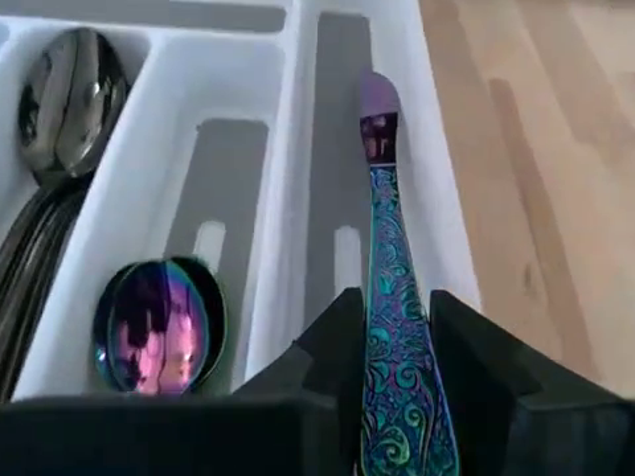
Prompt: Depth to pixel (586, 32), please. I need it in mm. A rough figure will do. Say it as you would aloud.
Response: Two hundred ninety-five millimetres.

Prompt: Pixel (117, 132) is how far from the camera? I need it in mm. A rough figure will do. Say it as you would aloud.
Response: One hundred sixty-six millimetres.

Prompt: Not the pixel distance, the real one: how far is pixel (7, 250) from pixel (363, 33)? I need it in mm. A rough figure will do. Say it as you would aloud.
Response: Two hundred twenty-three millimetres.

Prompt: is pixel (49, 46) behind pixel (113, 336) depth-wise
Response: Yes.

Prompt: please estimate depth for pixel (363, 33)
I need it in mm. A rough figure will do. Say it as you would aloud.
Response: Two hundred seventy-three millimetres.

Prompt: What is the depth value of pixel (364, 68)? I need it in mm. A rough figure will do. Say it as you would aloud.
Response: Two hundred fifty-two millimetres.

